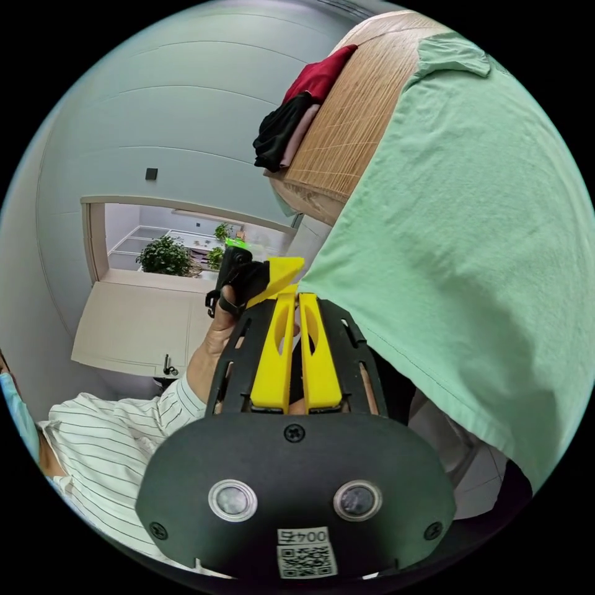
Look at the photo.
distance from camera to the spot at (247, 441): 0.042 meters
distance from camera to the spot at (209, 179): 1.187 meters
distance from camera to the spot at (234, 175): 1.249 meters
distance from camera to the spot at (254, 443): 0.041 meters
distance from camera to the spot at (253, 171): 1.285 meters
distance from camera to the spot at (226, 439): 0.041 meters
